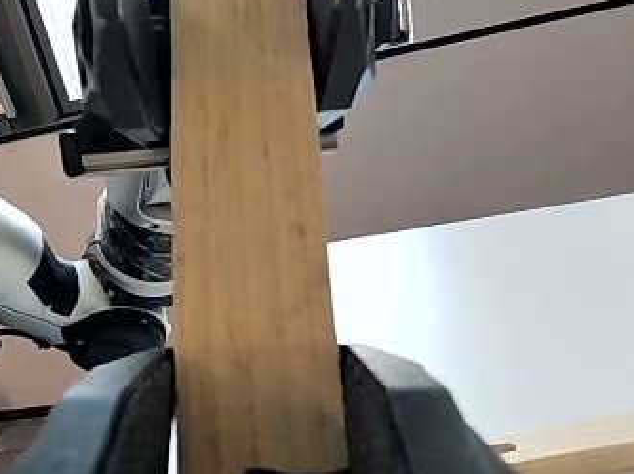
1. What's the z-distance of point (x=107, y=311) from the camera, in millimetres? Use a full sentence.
Point (x=107, y=311) sits 403 millimetres from the camera.
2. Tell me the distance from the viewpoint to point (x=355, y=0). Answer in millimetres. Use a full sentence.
Point (x=355, y=0) appears at a camera distance of 146 millimetres.
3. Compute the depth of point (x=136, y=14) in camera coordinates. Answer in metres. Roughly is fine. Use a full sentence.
The distance from the camera to point (x=136, y=14) is 0.15 metres.
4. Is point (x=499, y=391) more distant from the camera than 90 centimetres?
No
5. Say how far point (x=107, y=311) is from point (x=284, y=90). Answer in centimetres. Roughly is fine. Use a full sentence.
The distance separating point (x=107, y=311) and point (x=284, y=90) is roughly 31 centimetres.
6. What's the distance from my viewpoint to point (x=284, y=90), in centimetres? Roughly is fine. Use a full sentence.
Seen from the camera, point (x=284, y=90) lies at a depth of 14 centimetres.
